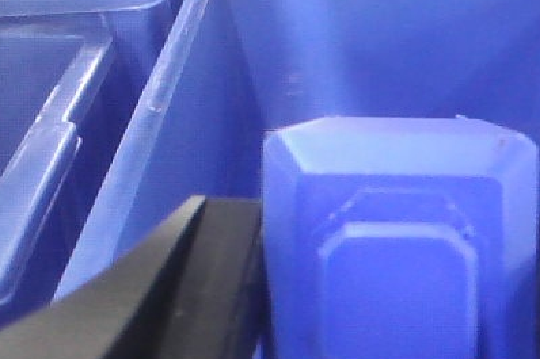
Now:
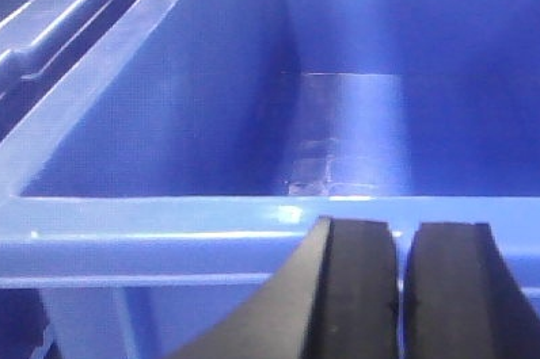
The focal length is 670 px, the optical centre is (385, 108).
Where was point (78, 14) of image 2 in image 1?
[42, 203]
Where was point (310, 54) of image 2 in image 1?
[274, 114]
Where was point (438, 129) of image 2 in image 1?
hidden
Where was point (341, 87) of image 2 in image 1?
hidden
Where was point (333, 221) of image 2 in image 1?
on the gripper
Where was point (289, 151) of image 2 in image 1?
hidden
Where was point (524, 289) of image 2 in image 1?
out of view
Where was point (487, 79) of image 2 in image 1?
hidden
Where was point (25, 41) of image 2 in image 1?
out of view
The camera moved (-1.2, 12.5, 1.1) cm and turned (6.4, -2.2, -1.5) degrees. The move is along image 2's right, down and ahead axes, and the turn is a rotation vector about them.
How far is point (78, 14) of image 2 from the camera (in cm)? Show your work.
In image 1: (42, 203)
Lens distortion: small
With the camera's turn undone = (42, 203) rotated by (-6.4, 2.2, 1.5) degrees = (64, 270)
Parallax in y = 270 - 14 = 256 px
Pixels from centre = 270 - 108 = 162 px
Depth = (focal length * move down - pixels from centre * move ahead) / parallax = (670 * 12.5 - 162 * 1.1) / 256 = (8375 - 178.2) / 256 = 8196.8 / 256 = 32.0 cm
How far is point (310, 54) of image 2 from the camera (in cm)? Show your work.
In image 1: (274, 114)
Lens distortion: small
With the camera's turn undone = (274, 114) rotated by (-6.4, 2.2, 1.5) degrees = (299, 186)
Parallax in y = 186 - 54 = 132 px
Pixels from centre = 186 - 108 = 78 px
Depth = (focal length * move down - pixels from centre * move ahead) / parallax = (670 * 12.5 - 78 * 1.1) / 132 = (8375 - 85.8) / 132 = 8289.2 / 132 = 62.8 cm
